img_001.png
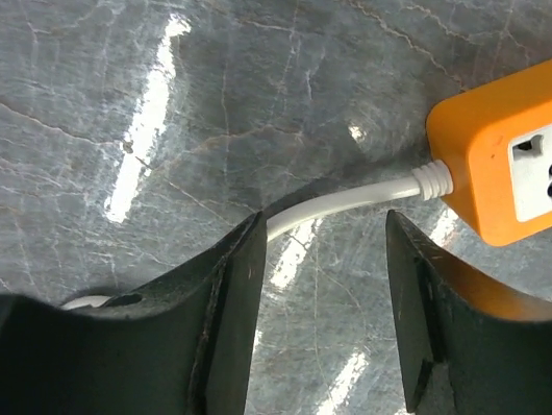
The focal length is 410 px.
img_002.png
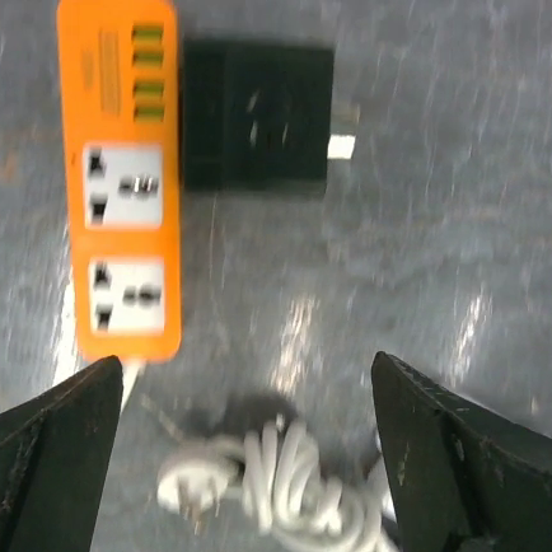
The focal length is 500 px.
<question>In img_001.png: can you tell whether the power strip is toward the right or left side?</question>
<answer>right</answer>
